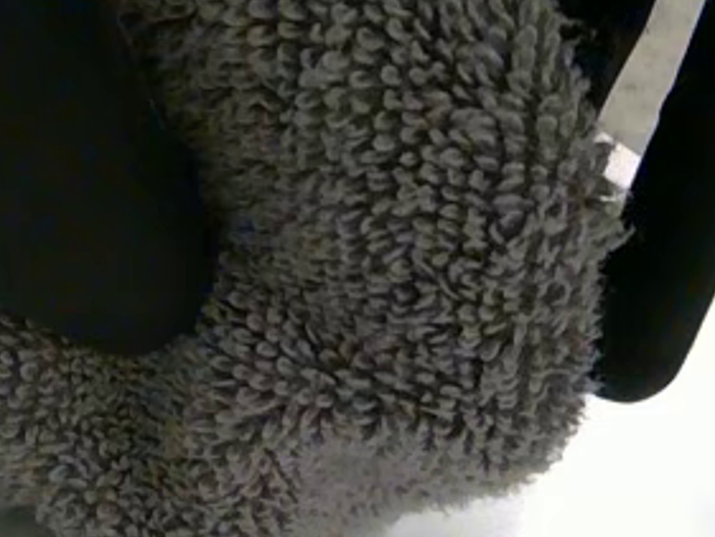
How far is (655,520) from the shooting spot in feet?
0.895

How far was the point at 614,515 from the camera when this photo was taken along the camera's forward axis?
0.872ft

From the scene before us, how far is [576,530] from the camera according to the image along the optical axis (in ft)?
0.824

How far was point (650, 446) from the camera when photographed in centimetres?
30.9
